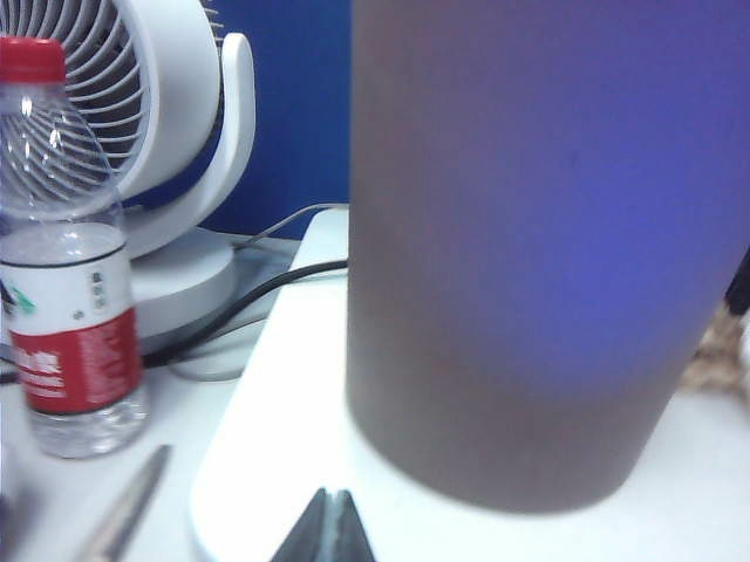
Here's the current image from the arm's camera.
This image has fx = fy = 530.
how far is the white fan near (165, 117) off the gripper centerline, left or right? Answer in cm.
13.3 cm to the left.

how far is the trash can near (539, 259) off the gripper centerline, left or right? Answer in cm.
6.3 cm to the right.

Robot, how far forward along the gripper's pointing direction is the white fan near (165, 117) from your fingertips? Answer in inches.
About 11.2 in.

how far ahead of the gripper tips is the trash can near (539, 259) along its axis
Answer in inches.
About 4.2 in.

